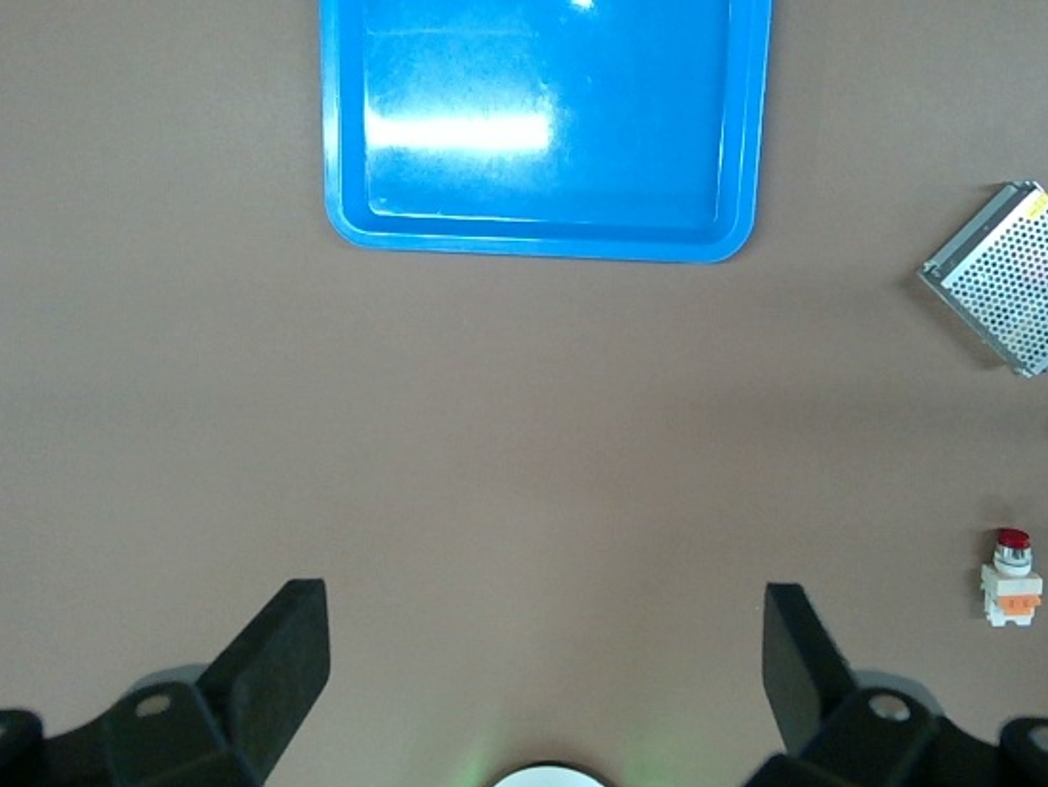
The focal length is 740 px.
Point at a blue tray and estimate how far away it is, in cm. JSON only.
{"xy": [544, 54], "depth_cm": 57.4}
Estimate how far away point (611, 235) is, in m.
0.59
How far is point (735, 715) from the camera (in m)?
0.69
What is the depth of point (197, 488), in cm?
66.0
